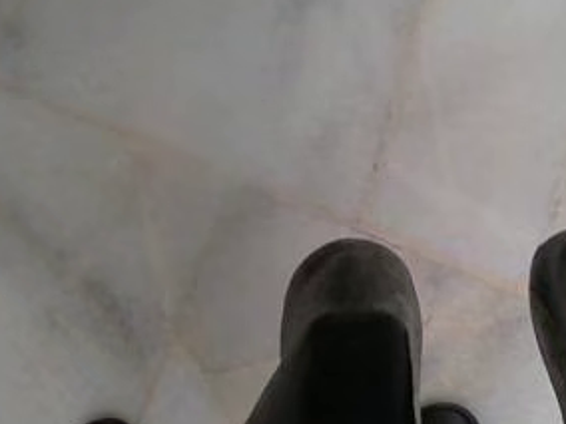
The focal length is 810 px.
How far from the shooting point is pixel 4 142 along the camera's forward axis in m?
0.74

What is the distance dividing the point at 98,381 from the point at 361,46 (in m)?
0.36

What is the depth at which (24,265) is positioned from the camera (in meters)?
0.72

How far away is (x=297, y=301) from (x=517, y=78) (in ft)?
1.94

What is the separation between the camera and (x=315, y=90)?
0.68 m

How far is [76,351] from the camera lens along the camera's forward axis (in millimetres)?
703

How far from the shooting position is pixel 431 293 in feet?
2.09

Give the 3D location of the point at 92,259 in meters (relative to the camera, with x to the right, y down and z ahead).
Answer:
(-0.158, 0.042, 0.708)

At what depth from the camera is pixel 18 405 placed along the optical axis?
71.1cm

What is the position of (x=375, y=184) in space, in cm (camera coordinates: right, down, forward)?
(7.7, -2.2, 65.7)

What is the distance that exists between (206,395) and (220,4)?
1.082 ft

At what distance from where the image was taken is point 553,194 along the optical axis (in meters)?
0.62

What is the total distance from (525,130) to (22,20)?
0.45 meters

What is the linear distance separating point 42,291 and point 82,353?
0.210 ft

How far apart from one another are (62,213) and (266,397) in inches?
26.30

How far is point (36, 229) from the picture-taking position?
0.72m

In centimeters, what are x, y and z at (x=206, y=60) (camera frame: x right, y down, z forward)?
(-6.2, -12.8, 70.4)

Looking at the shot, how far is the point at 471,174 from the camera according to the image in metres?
0.64
